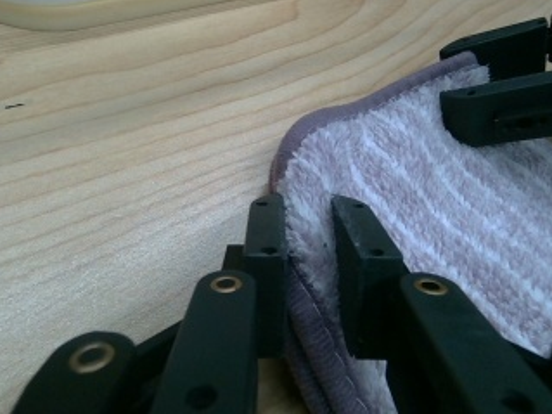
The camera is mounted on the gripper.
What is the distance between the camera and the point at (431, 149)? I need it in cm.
14.3 centimetres
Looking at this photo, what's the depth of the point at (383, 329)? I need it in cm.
7.5 centimetres
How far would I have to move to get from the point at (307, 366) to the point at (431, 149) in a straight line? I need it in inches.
3.9 inches
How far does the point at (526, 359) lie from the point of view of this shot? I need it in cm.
5.9 centimetres
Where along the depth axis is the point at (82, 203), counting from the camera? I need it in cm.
10.7 centimetres
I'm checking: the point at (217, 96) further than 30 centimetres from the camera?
no
